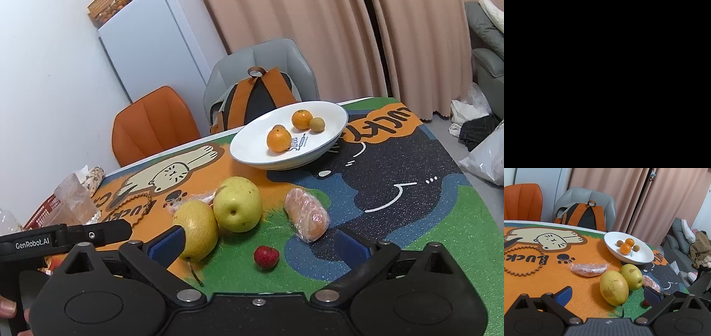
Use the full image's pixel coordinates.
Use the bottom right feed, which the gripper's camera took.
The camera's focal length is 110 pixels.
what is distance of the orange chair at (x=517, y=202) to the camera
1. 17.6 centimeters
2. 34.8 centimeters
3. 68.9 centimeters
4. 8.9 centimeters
3
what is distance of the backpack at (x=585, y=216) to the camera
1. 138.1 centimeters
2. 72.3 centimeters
2
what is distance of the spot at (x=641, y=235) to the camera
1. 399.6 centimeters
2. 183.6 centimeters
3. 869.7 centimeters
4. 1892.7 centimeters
2
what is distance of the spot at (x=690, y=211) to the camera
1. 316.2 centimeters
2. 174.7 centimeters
2
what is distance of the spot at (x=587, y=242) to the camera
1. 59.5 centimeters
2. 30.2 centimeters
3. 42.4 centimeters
3
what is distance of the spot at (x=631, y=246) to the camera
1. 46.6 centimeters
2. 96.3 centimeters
1
